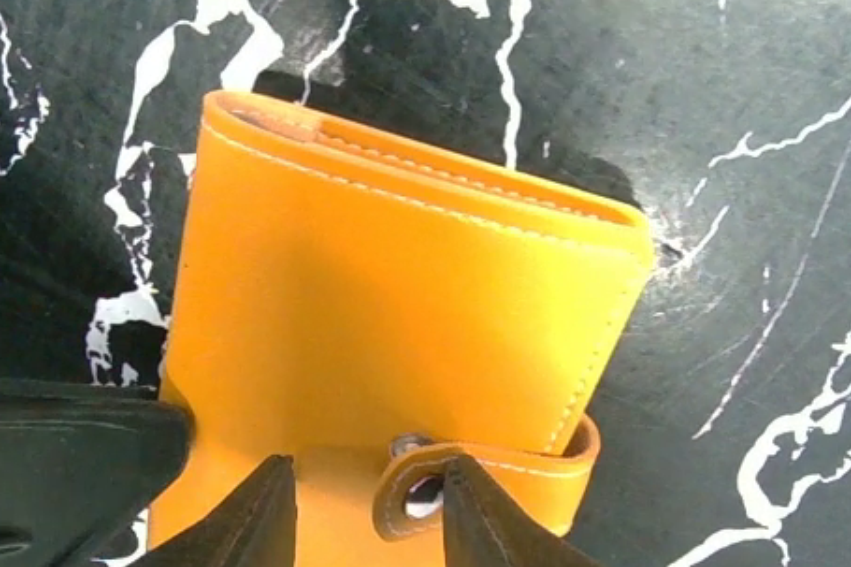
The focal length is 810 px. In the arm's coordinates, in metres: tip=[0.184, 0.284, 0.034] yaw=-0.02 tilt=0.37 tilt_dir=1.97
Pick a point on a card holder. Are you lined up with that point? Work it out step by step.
Card holder: at (412, 281)
Going straight down, the gripper lands at: (369, 459)
Error right in the picture ≈ 0.007 m
Error up in the picture ≈ 0.037 m
Picture right, in the arm's axes = (cos(yaw), sin(yaw)) = (cos(-0.02), sin(-0.02)) = (1.000, -0.020)
Picture up, in the arm's axes = (-sin(yaw), cos(yaw)) = (0.020, 1.000)
Move = error right · picture right + error up · picture up = 0.007 · (1.000, -0.020) + 0.037 · (0.020, 1.000) = (0.008, 0.037) m
New position = tip + move = (0.184, 0.284) + (0.008, 0.037) = (0.192, 0.321) m
Distance to move = √(0.008² + 0.037²) = 0.038 m
Lined up (within 0.02 m)? 0.038 ≥ 0.02, so no
